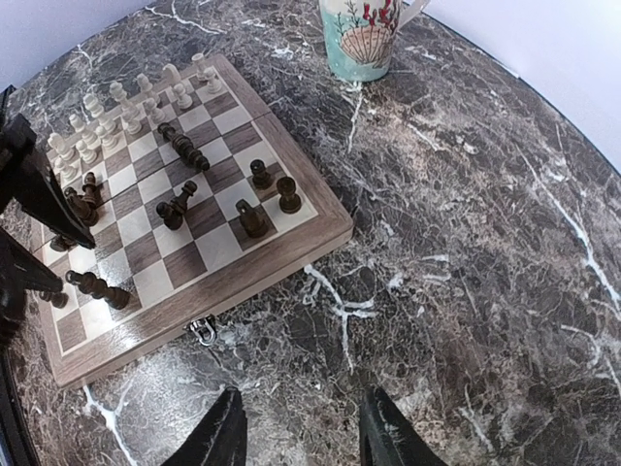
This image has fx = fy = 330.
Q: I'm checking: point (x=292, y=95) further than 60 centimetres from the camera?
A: no
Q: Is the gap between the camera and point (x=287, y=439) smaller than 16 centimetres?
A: no
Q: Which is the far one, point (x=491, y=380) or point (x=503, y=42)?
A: point (x=503, y=42)
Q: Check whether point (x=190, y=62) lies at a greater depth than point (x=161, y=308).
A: yes
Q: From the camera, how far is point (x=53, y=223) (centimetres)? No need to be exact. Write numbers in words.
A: sixteen centimetres
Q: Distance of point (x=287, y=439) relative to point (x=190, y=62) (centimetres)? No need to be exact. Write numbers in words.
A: forty-six centimetres
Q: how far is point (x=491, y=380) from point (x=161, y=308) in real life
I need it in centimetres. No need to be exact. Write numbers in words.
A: twenty-six centimetres
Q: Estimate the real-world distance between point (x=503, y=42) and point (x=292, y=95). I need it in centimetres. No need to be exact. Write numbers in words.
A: thirty-two centimetres
